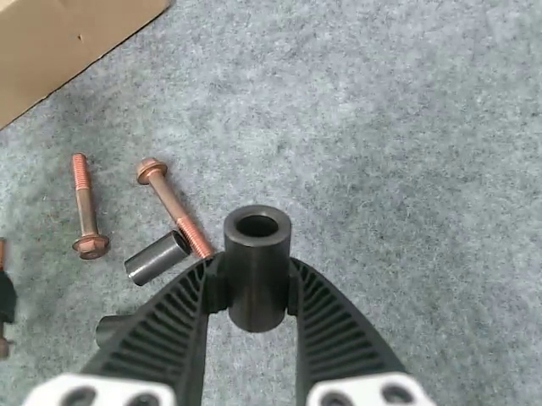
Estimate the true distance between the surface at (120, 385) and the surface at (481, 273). Roughly 18.9 cm in a straight line.
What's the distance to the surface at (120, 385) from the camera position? Depth: 7.4 cm.
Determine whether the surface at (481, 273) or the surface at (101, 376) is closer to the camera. The surface at (101, 376) is closest.
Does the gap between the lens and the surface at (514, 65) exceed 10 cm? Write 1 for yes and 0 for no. 1
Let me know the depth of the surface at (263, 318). The depth is 12.3 cm.
